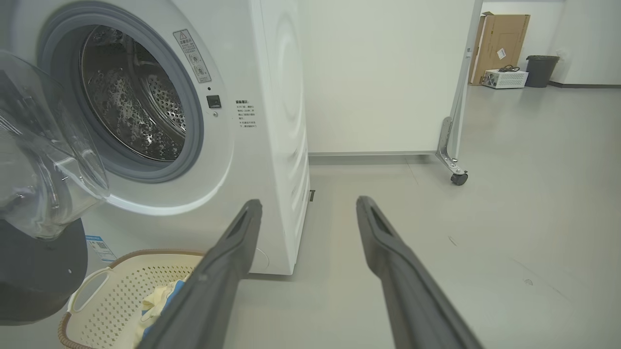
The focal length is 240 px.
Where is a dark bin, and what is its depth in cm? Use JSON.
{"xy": [541, 70], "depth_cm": 238.9}
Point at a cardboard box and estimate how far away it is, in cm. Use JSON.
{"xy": [501, 43], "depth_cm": 234.9}
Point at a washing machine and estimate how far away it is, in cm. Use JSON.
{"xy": [271, 145], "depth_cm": 43.6}
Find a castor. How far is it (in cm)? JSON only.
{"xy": [458, 178], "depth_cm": 96.4}
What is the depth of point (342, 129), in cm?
107.0
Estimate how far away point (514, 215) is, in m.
0.793
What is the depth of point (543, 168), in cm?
103.2
